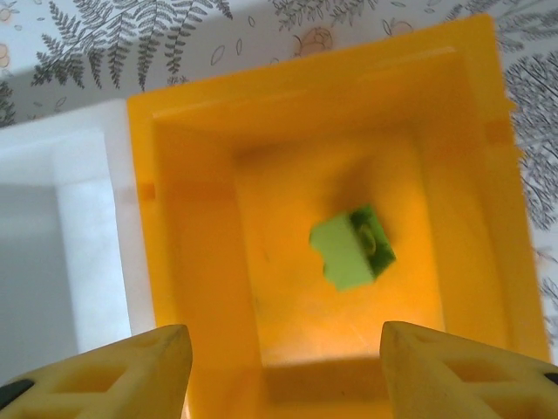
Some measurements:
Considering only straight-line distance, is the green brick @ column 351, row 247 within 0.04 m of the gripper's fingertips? nope
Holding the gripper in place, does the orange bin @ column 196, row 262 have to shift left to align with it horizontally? nope
